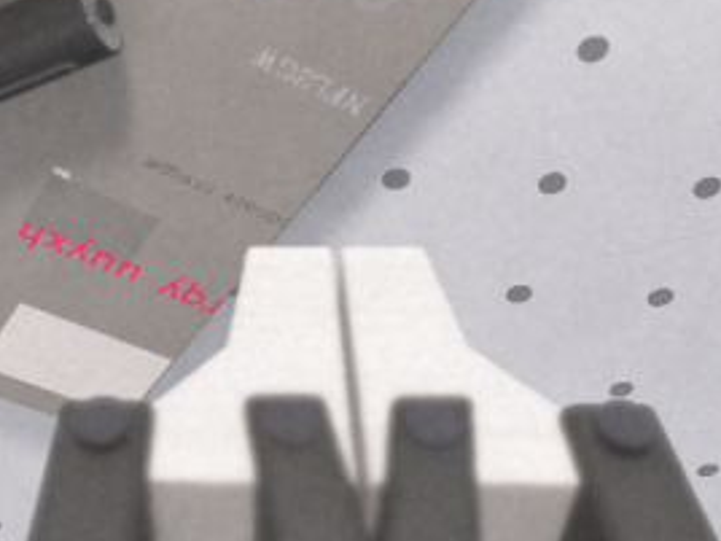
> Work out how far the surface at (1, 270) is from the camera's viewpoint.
Around 192mm.
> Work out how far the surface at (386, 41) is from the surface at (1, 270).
Around 91mm.
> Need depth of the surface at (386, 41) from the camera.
Around 164mm.
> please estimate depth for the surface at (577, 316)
Around 240mm.
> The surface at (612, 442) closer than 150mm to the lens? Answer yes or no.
Yes.
